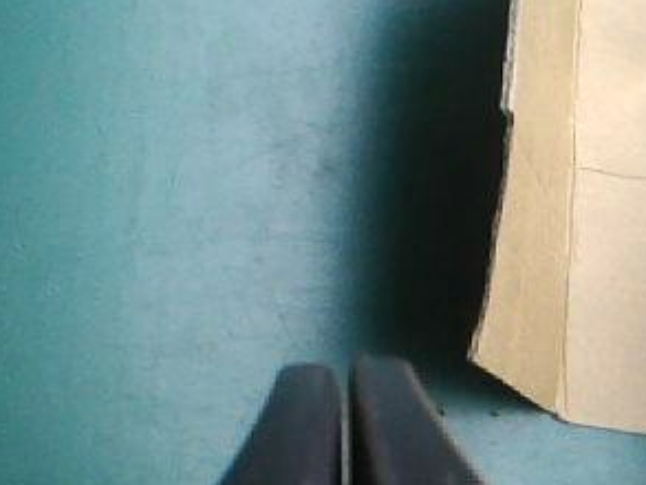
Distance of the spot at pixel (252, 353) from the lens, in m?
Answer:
0.318 m.
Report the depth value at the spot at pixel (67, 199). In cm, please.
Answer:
31.2 cm.
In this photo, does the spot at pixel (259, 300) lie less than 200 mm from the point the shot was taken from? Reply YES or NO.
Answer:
NO.
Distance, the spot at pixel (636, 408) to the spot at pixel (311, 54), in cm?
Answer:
14.6 cm.
